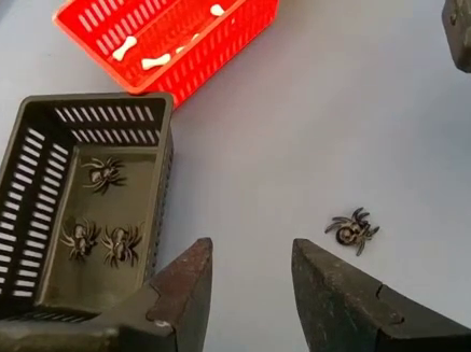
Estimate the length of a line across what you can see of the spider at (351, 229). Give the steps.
Physical size ≈ 2.6 cm
Opposite edges: (341, 243), (364, 212)
Apparent size = √((364 - 341)² + (243 - 212)²) = 39 px
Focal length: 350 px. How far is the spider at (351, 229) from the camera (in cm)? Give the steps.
Depth = focal length × physical size / apparent size = 350 × 2.6 / 39 = 23.3 cm
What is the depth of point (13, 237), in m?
0.233
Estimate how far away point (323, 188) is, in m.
0.239
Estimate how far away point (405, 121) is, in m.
0.243
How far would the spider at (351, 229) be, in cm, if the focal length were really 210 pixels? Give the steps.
Depth = focal length × physical size / apparent size = 210 × 2.6 / 39 = 14.0 cm
